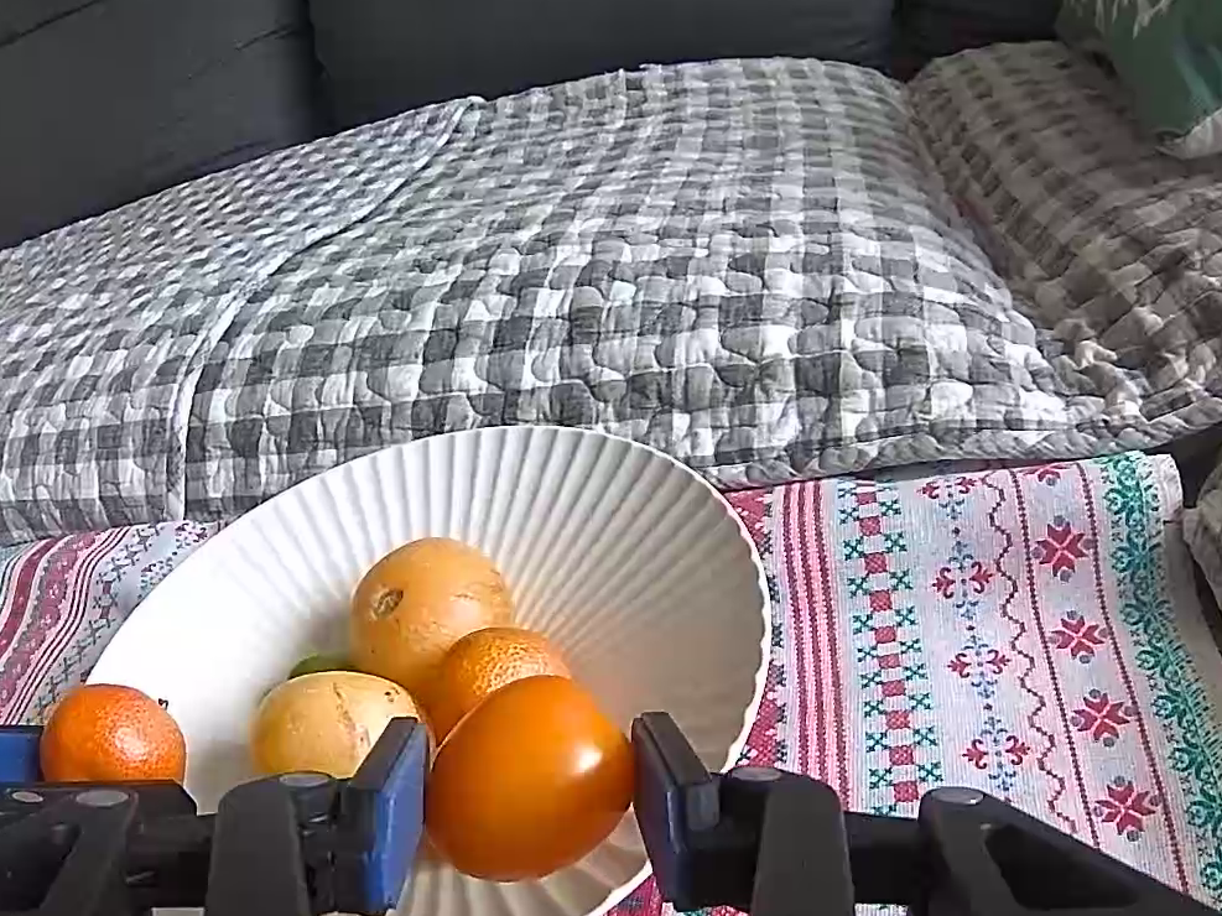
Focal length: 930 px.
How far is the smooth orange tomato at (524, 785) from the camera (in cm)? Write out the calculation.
Actual size ≈ 3.2 cm
Edges: (445, 855), (605, 715)
Apparent size = sqrt((605 - 445)^2 + (855 - 715)^2) = 213 px
Distance = focal length * actual size / apparent size = 930 * 3.2 / 213 = 14.0 cm
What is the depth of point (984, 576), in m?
0.244
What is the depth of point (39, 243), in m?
0.900
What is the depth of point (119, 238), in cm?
74.2
